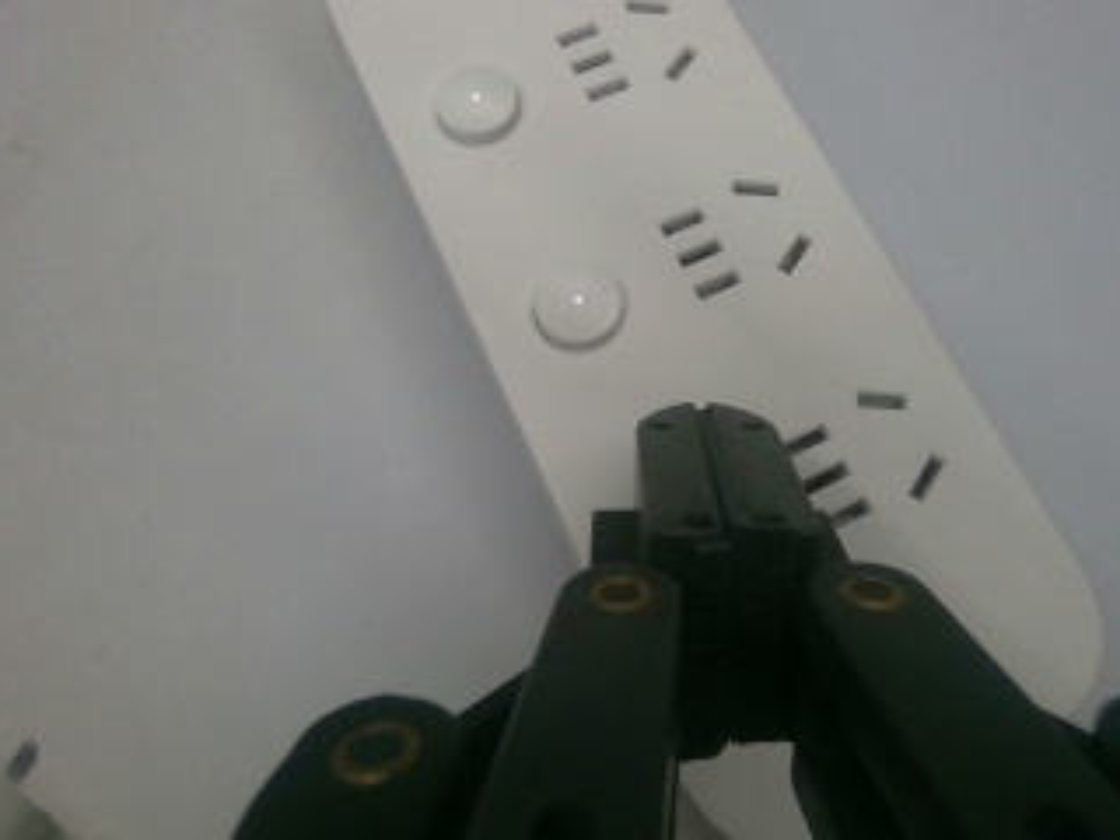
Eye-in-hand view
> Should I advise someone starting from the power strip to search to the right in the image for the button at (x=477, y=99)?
No
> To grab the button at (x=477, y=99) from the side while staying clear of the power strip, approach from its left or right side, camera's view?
Left
